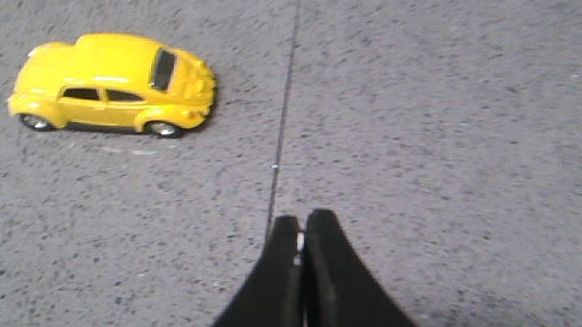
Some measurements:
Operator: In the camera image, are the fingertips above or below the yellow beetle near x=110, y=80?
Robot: below
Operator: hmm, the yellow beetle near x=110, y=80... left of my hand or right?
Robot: left
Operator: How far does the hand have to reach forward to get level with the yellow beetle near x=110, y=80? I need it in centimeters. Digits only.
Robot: 18
